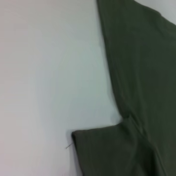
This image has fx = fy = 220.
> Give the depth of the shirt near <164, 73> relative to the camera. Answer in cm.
~46 centimetres
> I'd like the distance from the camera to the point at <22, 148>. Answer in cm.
~21 centimetres
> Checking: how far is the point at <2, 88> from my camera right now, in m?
~0.24 metres
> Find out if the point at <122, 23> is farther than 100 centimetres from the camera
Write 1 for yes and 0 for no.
0
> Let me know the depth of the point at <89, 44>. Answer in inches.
~15 inches
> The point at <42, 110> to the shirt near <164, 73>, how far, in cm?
~30 centimetres
